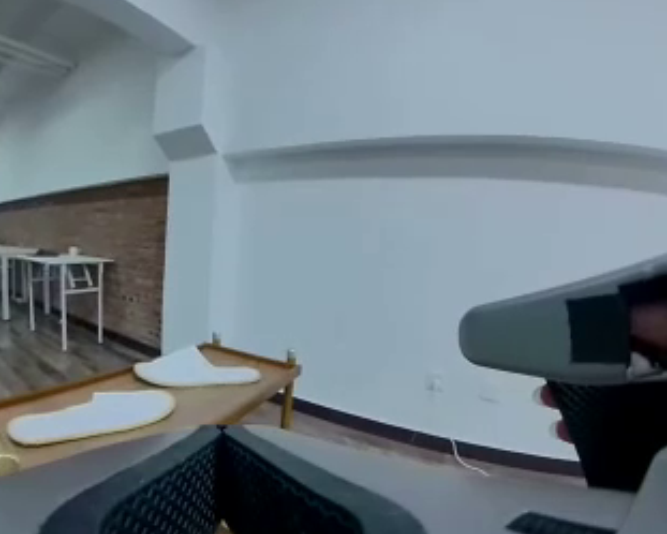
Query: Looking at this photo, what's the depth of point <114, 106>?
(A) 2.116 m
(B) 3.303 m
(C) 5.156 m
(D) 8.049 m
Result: (A)
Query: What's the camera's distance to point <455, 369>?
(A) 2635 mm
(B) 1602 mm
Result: (B)
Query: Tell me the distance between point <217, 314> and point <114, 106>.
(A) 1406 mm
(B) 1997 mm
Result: (B)
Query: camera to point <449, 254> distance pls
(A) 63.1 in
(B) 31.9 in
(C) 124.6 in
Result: (A)
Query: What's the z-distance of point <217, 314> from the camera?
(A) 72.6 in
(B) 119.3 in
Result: (A)
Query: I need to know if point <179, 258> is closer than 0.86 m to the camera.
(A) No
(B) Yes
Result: (A)
